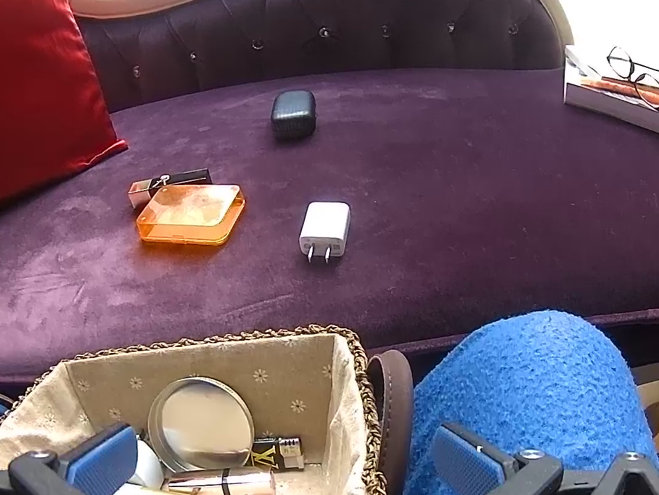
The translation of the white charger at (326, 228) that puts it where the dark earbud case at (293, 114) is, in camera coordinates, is 0.022 metres to the left, 0.142 metres up and 0.114 metres forward.
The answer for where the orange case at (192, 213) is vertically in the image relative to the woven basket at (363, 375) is up.
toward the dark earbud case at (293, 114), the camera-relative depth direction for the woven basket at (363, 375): farther
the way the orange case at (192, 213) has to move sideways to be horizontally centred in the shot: right.
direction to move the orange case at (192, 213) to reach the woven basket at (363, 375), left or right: right
